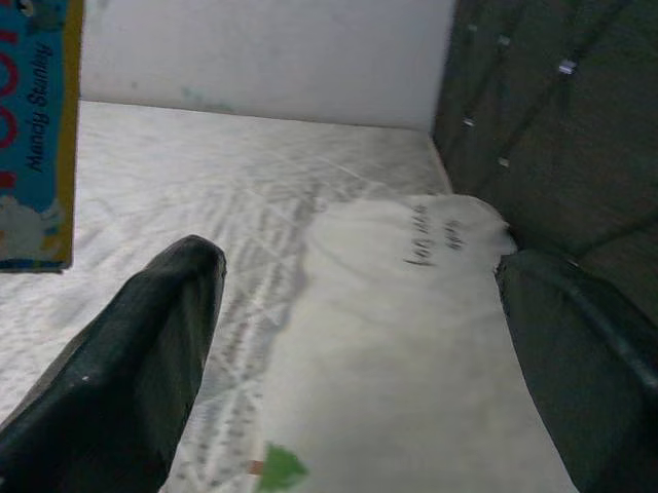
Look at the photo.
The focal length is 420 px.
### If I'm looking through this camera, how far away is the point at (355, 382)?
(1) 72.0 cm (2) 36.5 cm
2

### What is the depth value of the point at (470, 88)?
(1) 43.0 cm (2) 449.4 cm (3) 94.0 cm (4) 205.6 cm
3

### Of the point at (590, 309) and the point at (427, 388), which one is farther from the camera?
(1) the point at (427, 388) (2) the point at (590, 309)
1

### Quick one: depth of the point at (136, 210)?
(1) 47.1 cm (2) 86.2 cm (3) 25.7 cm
2

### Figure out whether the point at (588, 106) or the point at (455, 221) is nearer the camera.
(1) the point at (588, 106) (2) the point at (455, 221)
1

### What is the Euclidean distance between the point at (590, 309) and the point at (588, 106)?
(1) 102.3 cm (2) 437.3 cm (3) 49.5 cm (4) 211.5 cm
3

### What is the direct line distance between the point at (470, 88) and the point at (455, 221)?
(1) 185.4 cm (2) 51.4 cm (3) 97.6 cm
2

